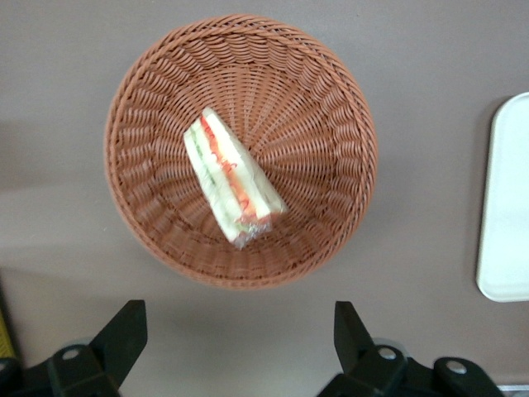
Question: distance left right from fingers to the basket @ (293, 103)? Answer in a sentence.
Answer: That's 4.3 cm right.

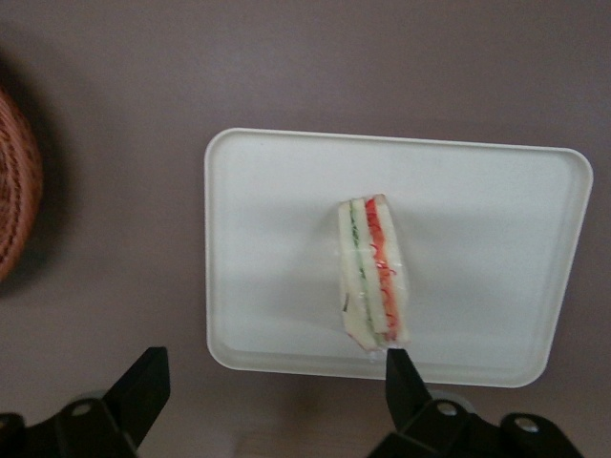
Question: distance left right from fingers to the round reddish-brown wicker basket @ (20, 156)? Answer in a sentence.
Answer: That's 23.6 cm left.

